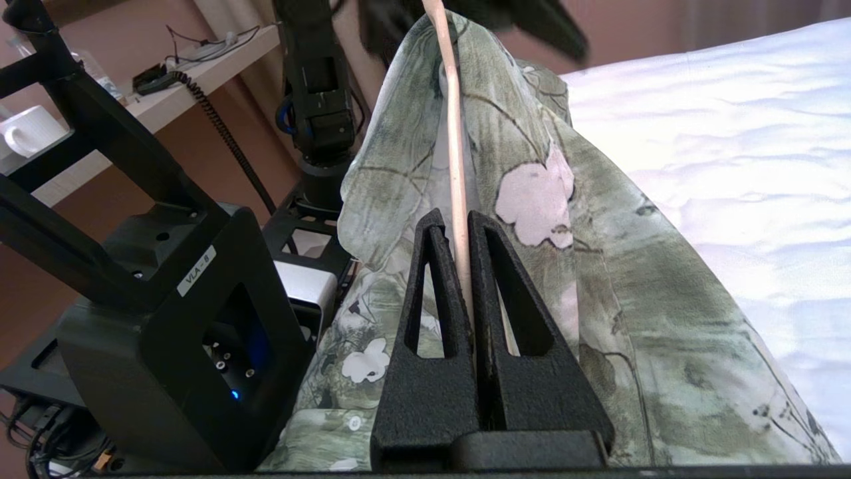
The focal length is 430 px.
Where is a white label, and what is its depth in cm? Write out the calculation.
Pixel: (196, 271)
Edge pixels: (179, 293), (214, 248)
Apparent size = √((214 - 179)² + (293 - 248)²) = 57 px
Actual size ≈ 3.7 cm
Distance = focal length · actual size / apparent size = 430 · 3.7 / 57 = 27.9 cm
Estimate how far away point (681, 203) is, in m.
0.439
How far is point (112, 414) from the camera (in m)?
0.324
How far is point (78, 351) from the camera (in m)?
0.261
